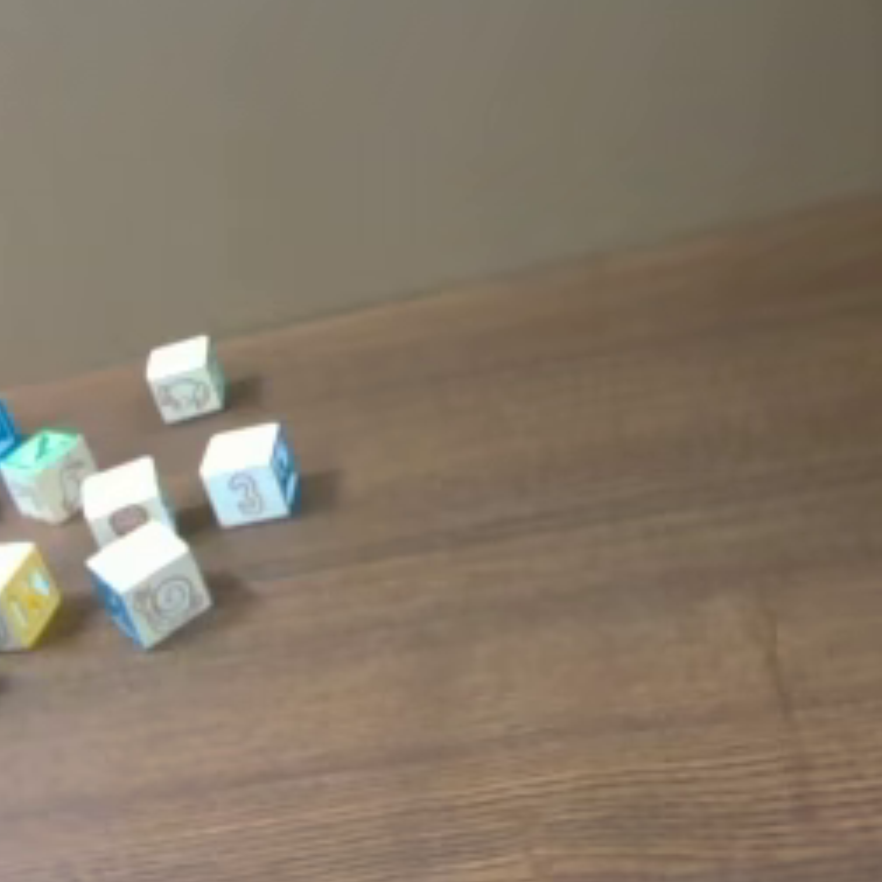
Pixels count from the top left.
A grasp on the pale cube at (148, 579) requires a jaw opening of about 34 mm.
